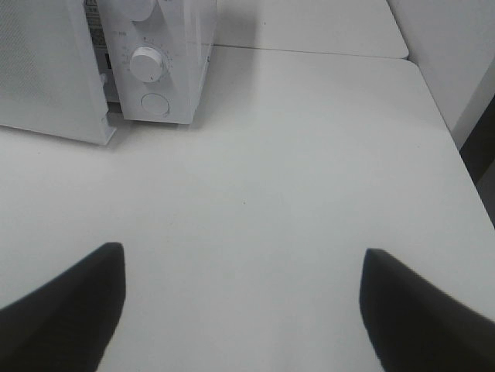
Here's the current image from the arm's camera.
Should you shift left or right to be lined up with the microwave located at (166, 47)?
left
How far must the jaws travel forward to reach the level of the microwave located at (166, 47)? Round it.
14 in
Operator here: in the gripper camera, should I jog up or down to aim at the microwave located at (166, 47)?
up
